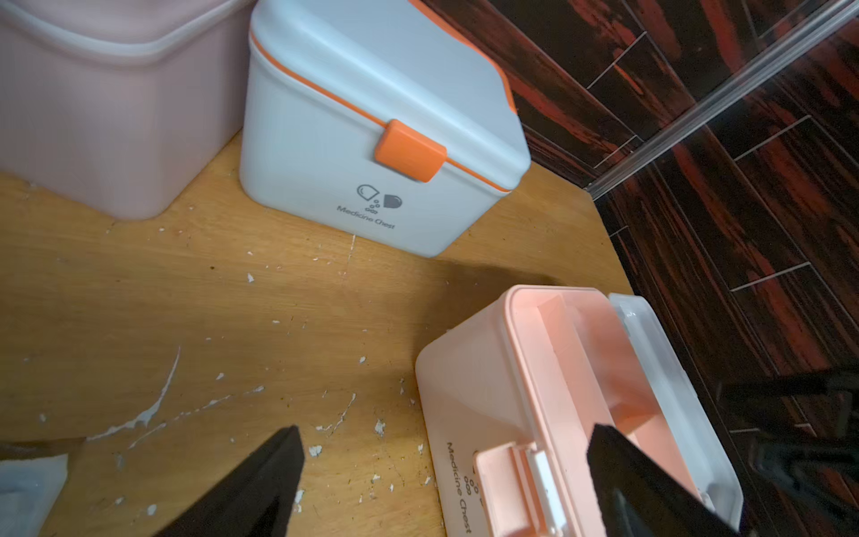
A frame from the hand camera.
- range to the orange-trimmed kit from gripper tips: 18.7 centimetres
